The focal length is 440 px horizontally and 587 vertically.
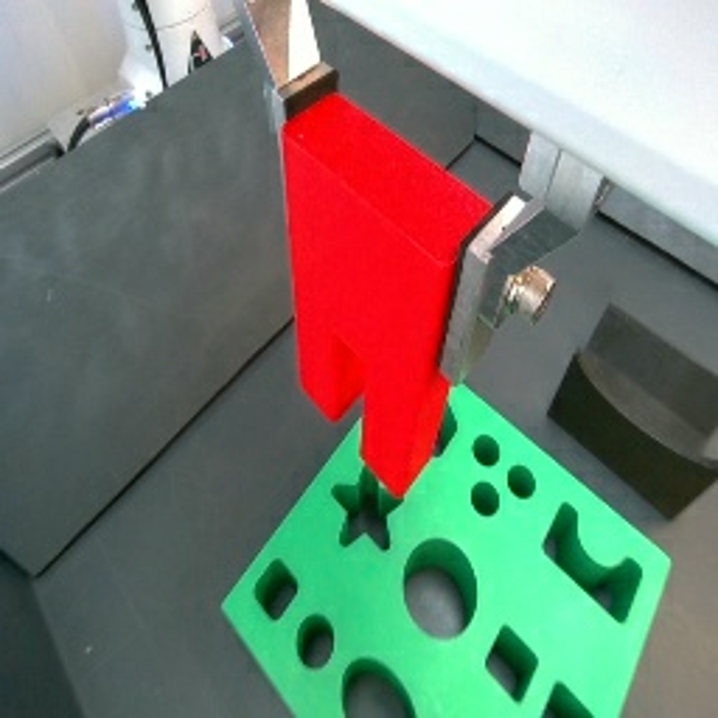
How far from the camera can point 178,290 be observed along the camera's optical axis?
0.424 meters

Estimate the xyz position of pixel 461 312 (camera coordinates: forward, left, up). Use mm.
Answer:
(121, -31, 10)

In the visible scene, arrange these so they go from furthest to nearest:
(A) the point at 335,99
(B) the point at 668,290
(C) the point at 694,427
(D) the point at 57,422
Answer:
(B) the point at 668,290 → (C) the point at 694,427 → (D) the point at 57,422 → (A) the point at 335,99

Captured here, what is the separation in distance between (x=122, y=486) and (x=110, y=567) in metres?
0.054

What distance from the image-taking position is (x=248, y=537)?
0.386 metres

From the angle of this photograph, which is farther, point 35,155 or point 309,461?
point 35,155

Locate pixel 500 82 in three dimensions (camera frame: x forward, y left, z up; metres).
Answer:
(0.072, -0.025, 0.035)

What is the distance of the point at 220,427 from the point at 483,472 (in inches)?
9.90

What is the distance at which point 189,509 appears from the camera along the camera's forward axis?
40.0 centimetres

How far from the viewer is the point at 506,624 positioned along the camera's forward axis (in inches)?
11.84

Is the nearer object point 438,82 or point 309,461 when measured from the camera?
point 309,461

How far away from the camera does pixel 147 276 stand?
0.407 metres

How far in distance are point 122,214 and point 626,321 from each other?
50.7 centimetres

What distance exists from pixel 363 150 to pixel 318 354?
0.073 meters

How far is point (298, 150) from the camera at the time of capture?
0.135 metres

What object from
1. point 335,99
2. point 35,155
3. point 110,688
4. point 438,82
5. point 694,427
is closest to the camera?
point 335,99

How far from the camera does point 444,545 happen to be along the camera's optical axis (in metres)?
0.335

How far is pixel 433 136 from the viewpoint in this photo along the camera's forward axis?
0.615 metres

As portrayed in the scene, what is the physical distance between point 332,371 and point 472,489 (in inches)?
8.18

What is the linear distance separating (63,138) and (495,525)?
70.8cm

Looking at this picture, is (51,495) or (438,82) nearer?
(51,495)

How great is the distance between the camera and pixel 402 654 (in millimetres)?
295

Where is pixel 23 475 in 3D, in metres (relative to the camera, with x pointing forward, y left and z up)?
(0.353, 0.266, -0.069)
